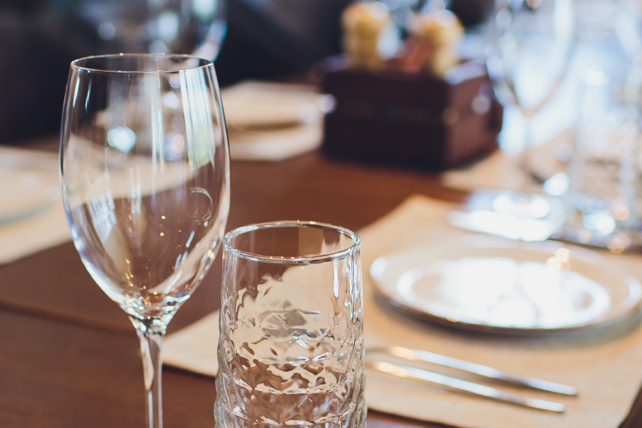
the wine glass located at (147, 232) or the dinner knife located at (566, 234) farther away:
The dinner knife
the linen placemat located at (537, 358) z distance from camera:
32.6 inches
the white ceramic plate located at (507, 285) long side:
7.0 inches
